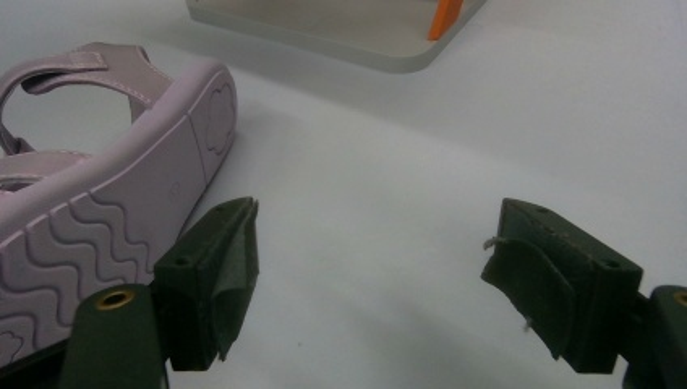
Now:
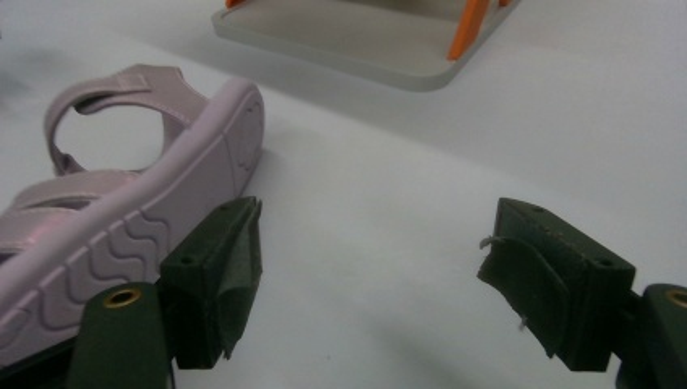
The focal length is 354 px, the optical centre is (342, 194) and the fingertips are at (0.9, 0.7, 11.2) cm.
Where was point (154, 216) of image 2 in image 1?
[107, 199]
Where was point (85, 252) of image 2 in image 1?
[20, 236]
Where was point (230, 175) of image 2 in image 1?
[198, 159]
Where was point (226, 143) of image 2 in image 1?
[190, 124]
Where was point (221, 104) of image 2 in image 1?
[185, 84]
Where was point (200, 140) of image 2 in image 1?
[160, 120]
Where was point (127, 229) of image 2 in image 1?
[72, 212]
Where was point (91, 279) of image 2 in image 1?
[30, 266]
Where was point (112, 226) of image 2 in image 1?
[55, 208]
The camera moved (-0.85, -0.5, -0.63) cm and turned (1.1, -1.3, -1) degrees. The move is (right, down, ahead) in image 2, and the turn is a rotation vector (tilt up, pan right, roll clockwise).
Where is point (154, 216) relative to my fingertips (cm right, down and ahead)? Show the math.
In image 1: (107, 199)
Lens distortion: small
Without the rotation = (107, 199) rotated by (-1.1, 1.3, 1) degrees = (118, 202)
Parallax in x = 118 − 154 = -36 px
Pixels from centre = 118 − 342 = -224 px
Depth = (focal length × move right − pixels from centre × move ahead) ÷ parallax = (354 × (-0.85) − (-224) × (-0.63)) ÷ (-36) = (-300.9 − 141.12) ÷ (-36) = -442.02 ÷ (-36) = 12.3 cm
Right of the camera = (x − centre x) × depth ÷ focal length = (154 − 342) × 12.3 ÷ 354 = -6.5 cm
Down from the camera = (y − centre y) × depth ÷ focal length = (216 − 194) × 12.3 ÷ 354 = 0.8 cm
Offset = (right, down, depth) − fingertips = (-6.5, 0.8, 12.3) − (0.9, 0.7, 11.2) = (-7.4, 0.1, 1.1) cm
Between the fingers? no
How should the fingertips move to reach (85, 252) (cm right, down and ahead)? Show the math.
In image 1: (20, 236)
Lens distortion: small
Without the rotation = (20, 236) rotated by (-1.1, 1.3, 1) degrees = (33, 237)
Parallax in x = 33 − 85 = -52 px
Pixels from centre = 33 − 342 = -309 px
Depth = (focal length × move right − pixels from centre × move ahead) ÷ parallax = (354 × (-0.85) − (-309) × (-0.63)) ÷ (-52) = (-300.9 − 194.67) ÷ (-52) = -495.57 ÷ (-52) = 9.5 cm
Right of the camera = (x − centre x) × depth ÷ focal length = (85 − 342) × 9.5 ÷ 354 = -6.9 cm
Down from the camera = (y − centre y) × depth ÷ focal length = (252 − 194) × 9.5 ÷ 354 = 1.6 cm
Offset = (right, down, depth) − fingertips = (-6.9, 1.6, 9.5) − (0.9, 0.7, 11.2) = (-7.8, 0.9, -1.7) cm
Between the fingers? no
